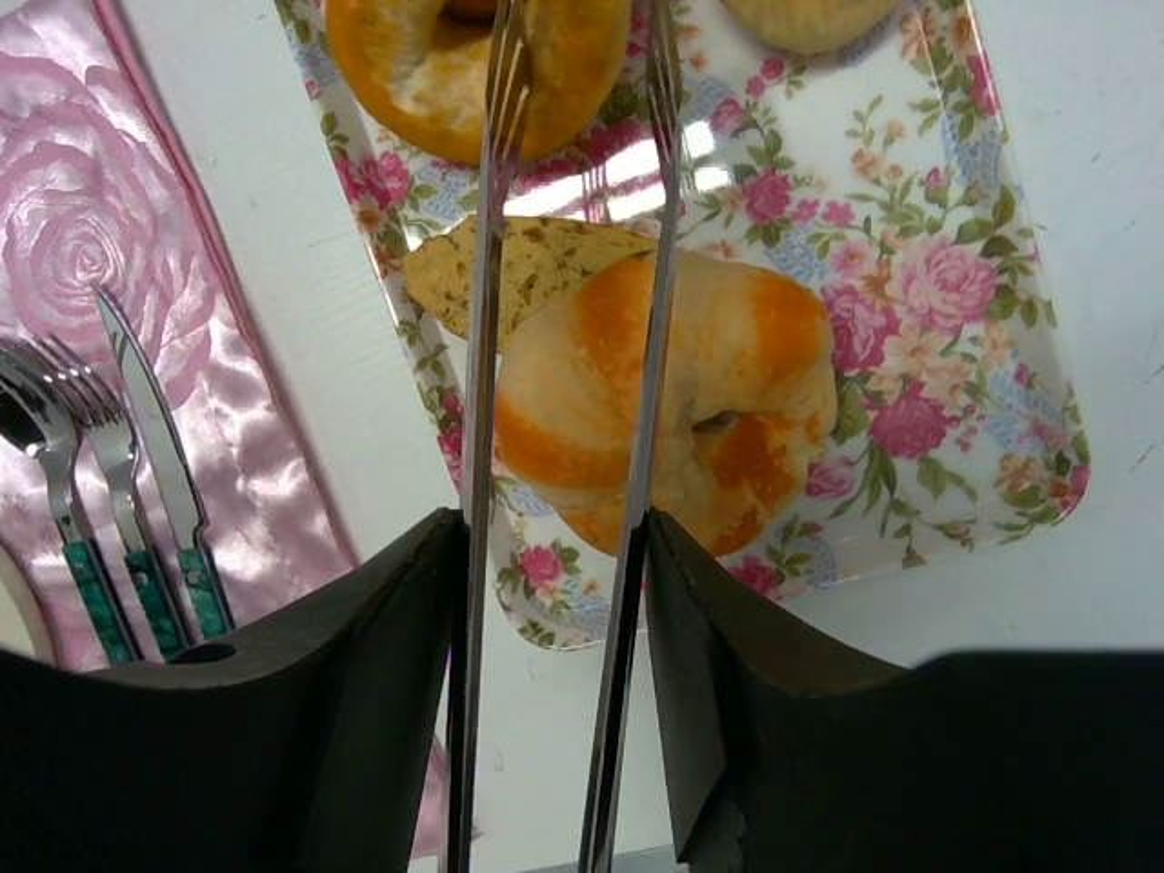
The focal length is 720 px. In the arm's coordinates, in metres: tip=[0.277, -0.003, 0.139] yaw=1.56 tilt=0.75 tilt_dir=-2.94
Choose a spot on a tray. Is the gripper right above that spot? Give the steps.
Tray: pixel (946, 362)
Spot straight below the gripper: (603, 471)
Gap right in the image ≈ 0.111 m
Gap up in the image ≈ 0.031 m
Image right, in the arm's axes = (cos(yaw), sin(yaw)) = (cos(1.56), sin(1.56)) = (0.011, 1.000)
Image up, in the arm's axes = (-sin(yaw), cos(yaw)) = (-1.000, 0.011)
Move = gap right · image right + gap up · image up = 0.111 · (0.011, 1.000) + 0.031 · (-1.000, 0.011) = (-0.030, 0.111) m
Target = tip + move = (0.277, -0.003) + (-0.030, 0.111) = (0.247, 0.108) m
Length of the move = √((-0.030)² + 0.111²) = 0.115 m
Lined up (within 0.02 m)? 0.115 ≥ 0.02, so no
